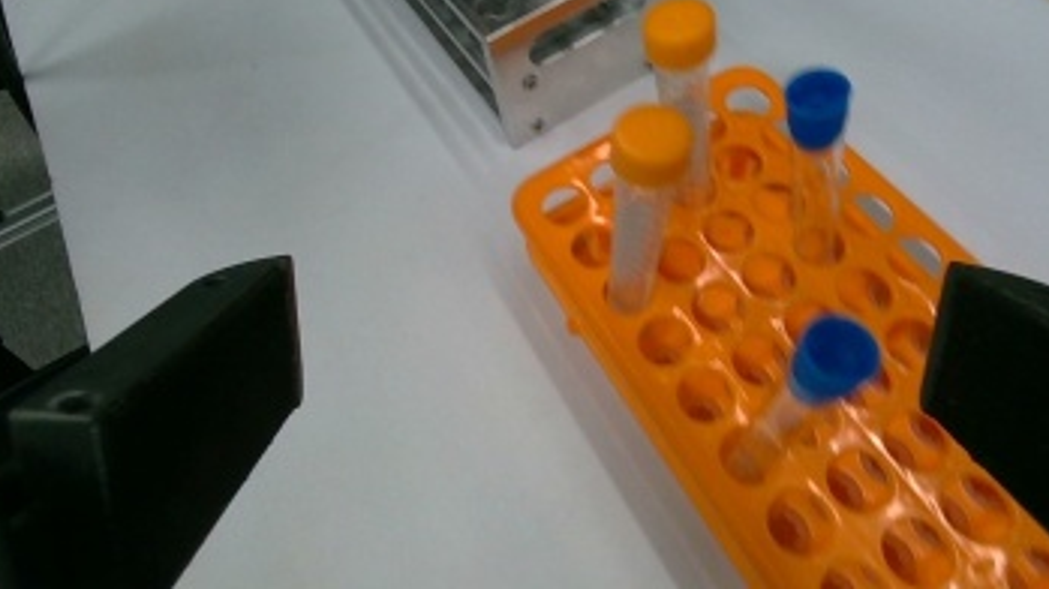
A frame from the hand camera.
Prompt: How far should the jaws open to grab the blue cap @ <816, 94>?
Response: 1.4 cm

